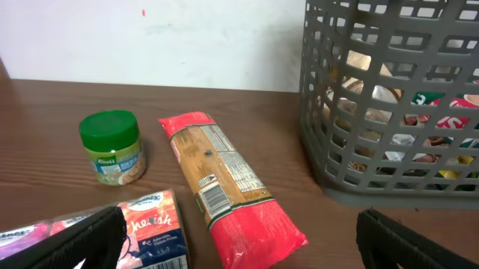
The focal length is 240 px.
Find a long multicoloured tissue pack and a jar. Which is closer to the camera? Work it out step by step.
Long multicoloured tissue pack: at (155, 247), depth: about 20.1 cm
Jar: at (108, 127), depth: about 29.0 cm
Comparison: 20.1 < 29.0
Answer: long multicoloured tissue pack
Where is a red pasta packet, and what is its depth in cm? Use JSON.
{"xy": [257, 235], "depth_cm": 23.9}
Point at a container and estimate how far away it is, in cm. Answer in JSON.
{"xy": [358, 172], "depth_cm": 27.6}
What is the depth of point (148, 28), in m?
0.543
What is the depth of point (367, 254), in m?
0.086
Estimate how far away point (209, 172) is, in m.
0.312
